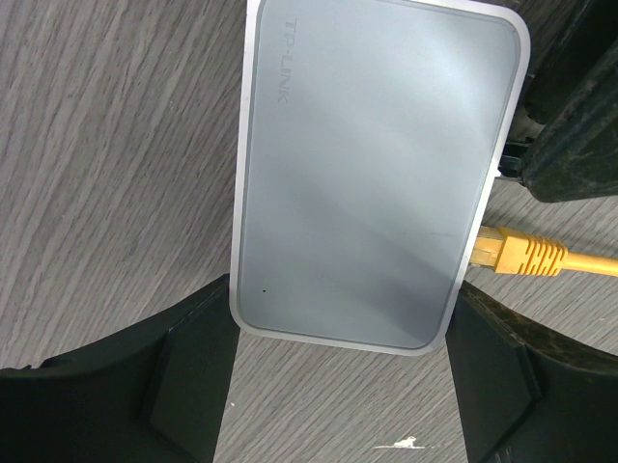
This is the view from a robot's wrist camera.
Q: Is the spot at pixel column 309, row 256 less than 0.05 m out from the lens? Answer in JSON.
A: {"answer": false}
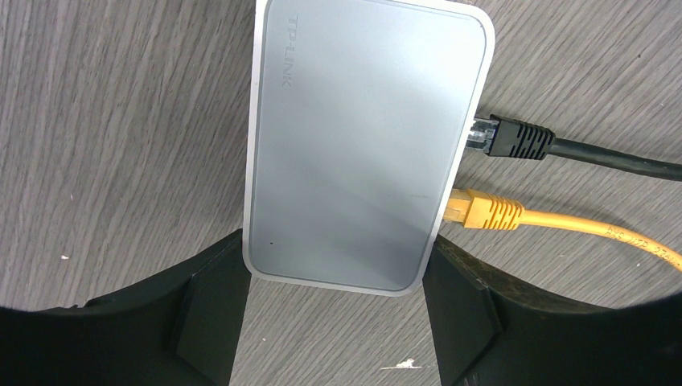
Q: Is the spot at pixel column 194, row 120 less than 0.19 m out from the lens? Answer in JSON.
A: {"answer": true}
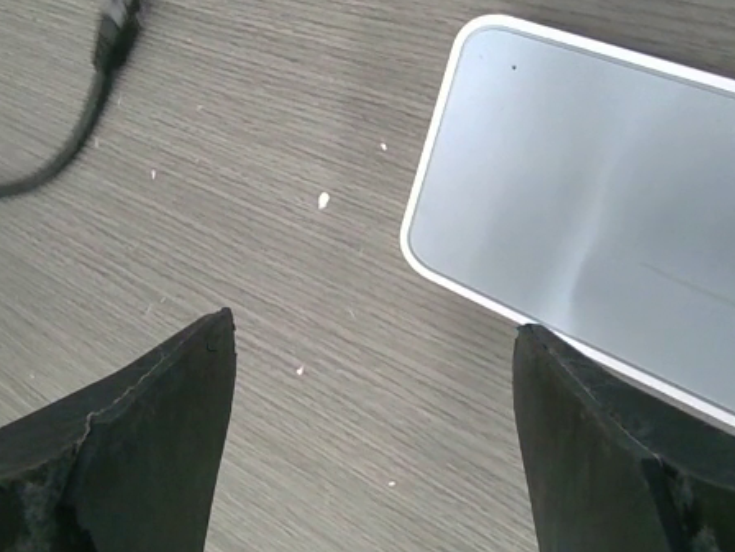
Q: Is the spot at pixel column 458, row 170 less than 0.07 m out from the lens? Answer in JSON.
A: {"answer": false}
